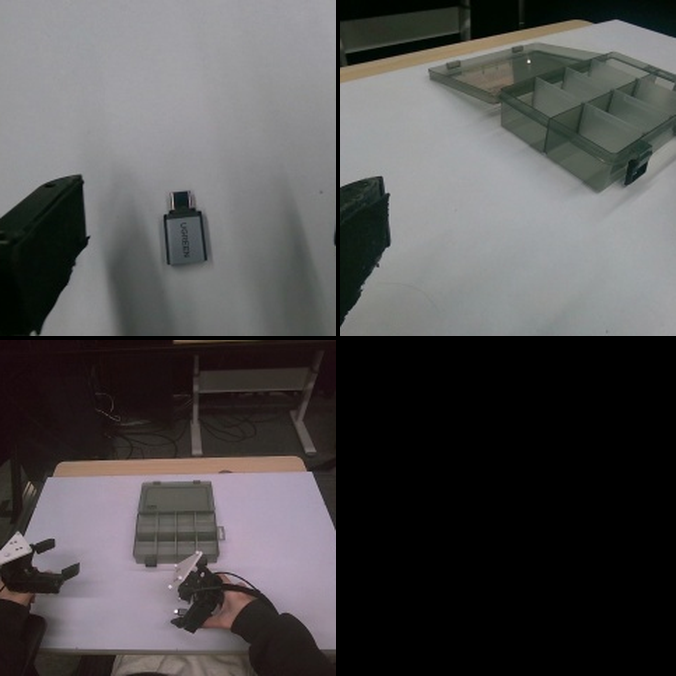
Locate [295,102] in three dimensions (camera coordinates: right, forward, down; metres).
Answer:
(0.055, 0.128, -0.028)

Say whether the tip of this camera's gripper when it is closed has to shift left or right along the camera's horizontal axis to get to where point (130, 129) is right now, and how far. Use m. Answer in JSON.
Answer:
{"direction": "left", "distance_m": 0.029}

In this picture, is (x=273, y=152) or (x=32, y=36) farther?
(x=32, y=36)

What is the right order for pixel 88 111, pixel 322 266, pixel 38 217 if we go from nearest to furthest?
1. pixel 38 217
2. pixel 322 266
3. pixel 88 111

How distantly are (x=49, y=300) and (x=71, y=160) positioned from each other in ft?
0.224

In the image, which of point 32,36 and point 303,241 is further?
point 32,36

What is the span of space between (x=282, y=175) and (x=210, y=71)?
5.5cm

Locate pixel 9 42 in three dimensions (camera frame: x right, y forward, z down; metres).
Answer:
(-0.074, 0.145, -0.059)

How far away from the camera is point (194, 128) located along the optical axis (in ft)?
0.420

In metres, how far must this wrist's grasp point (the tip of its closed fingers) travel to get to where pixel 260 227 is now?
0.028

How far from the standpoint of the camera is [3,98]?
13.8cm

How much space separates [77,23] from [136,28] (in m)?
0.028

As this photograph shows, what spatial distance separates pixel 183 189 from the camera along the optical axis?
12.2 centimetres

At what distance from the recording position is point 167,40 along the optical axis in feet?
0.459

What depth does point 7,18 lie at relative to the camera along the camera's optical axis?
0.149m

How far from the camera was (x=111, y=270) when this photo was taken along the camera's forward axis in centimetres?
11.5

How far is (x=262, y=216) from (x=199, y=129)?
0.043 meters

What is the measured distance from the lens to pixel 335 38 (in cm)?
13.5

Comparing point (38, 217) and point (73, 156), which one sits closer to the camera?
point (38, 217)

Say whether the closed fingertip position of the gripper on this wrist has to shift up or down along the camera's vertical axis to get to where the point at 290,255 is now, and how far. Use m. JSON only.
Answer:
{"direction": "down", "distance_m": 0.026}

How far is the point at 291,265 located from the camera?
0.111m

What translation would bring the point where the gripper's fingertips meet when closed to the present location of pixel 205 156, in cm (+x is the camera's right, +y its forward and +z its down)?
(0.2, 1.3, -1.1)

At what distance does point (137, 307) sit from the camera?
111mm

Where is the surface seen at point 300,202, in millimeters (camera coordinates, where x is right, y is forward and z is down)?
(52, 117, 13)

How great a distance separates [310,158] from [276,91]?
32 mm

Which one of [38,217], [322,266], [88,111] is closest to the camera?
[38,217]

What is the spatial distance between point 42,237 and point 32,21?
0.123 metres
